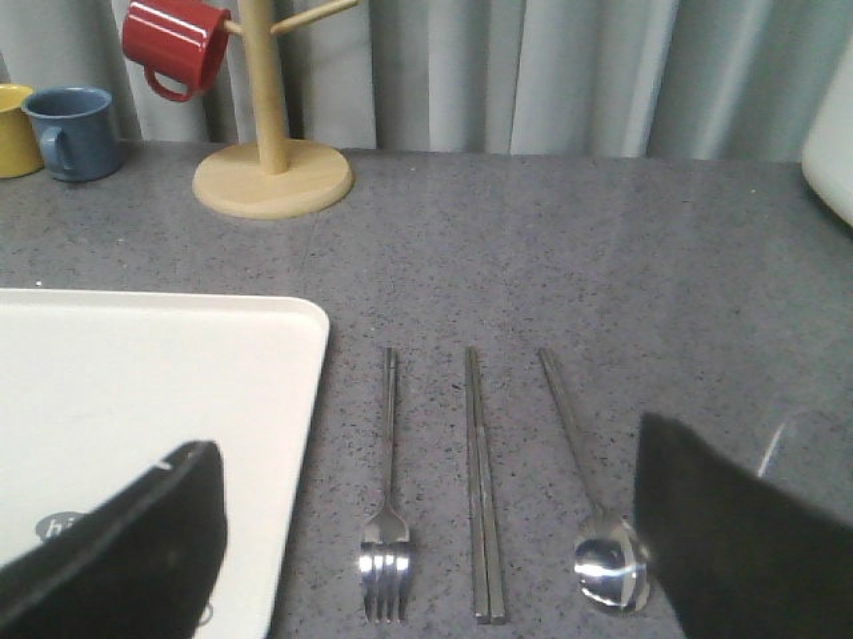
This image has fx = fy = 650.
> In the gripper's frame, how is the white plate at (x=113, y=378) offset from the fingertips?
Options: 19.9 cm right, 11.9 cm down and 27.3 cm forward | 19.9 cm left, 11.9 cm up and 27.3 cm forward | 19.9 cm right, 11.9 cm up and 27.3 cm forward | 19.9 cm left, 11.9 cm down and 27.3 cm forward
19.9 cm left, 11.9 cm down and 27.3 cm forward
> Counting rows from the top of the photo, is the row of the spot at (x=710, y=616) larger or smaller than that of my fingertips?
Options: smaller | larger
larger
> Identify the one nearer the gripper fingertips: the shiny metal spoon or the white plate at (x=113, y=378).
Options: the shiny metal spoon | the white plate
the shiny metal spoon
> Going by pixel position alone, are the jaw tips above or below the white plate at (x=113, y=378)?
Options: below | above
below
